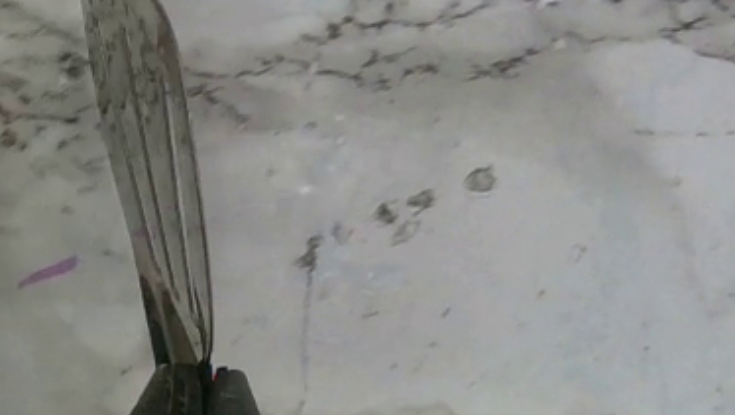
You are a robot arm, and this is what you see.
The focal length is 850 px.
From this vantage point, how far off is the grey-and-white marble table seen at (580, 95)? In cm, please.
16.7
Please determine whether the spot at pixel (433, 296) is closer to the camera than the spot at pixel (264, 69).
No
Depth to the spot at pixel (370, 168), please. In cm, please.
16.2
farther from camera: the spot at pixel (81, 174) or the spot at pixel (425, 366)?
spot at pixel (425, 366)
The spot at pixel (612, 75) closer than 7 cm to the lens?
No
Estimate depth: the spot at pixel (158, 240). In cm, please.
15.5
